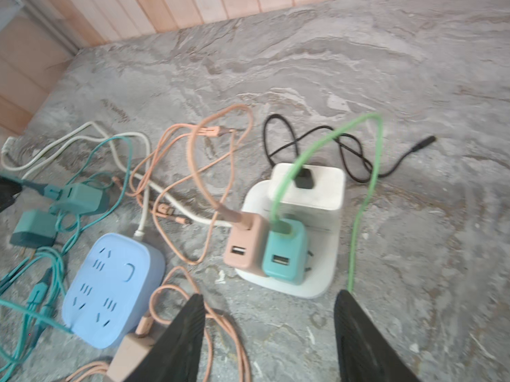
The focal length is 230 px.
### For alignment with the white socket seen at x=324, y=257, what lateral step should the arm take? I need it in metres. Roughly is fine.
right by 0.05 metres

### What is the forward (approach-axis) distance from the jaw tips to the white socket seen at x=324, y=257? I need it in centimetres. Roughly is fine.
around 8 centimetres

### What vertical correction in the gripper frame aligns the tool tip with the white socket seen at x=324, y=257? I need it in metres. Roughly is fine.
down by 0.06 metres

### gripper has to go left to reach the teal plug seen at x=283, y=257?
nope

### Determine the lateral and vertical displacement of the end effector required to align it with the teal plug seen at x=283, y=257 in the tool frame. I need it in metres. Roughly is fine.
right by 0.02 metres, down by 0.04 metres

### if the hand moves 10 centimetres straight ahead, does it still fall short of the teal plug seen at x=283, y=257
nope

